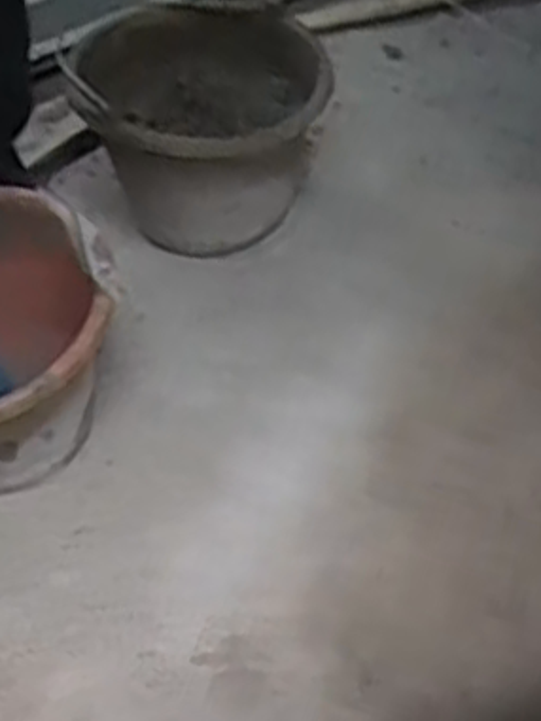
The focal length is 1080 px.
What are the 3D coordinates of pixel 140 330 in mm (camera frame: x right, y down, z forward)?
(-116, -26, 982)

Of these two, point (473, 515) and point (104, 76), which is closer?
point (473, 515)

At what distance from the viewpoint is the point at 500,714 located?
2.277 ft

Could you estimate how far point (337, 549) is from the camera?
81.1 cm

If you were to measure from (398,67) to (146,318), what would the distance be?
0.392m

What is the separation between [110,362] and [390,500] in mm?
282

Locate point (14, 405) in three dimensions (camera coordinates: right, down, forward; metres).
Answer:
(-0.176, 0.032, 0.750)

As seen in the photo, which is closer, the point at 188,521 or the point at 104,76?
the point at 188,521

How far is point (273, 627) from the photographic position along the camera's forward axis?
76.7cm

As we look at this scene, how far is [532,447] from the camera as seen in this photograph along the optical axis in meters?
0.843

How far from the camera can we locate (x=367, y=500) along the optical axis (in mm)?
837

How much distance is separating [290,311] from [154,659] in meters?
0.354

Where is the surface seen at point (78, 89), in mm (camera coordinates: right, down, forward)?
(-159, -221, 933)

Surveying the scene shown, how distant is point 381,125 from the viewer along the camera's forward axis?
110.3 centimetres

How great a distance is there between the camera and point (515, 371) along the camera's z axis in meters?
0.882

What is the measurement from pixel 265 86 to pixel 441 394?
32.8 cm

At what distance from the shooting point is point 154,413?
3.035 ft

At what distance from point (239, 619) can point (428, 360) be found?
28.4 centimetres

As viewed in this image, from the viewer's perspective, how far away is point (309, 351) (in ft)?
3.132

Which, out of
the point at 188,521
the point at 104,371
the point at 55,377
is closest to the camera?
the point at 55,377

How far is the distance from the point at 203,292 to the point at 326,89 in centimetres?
20.2

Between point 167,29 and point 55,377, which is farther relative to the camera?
point 167,29

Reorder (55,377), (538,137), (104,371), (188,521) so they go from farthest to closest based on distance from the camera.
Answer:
1. (538,137)
2. (104,371)
3. (188,521)
4. (55,377)
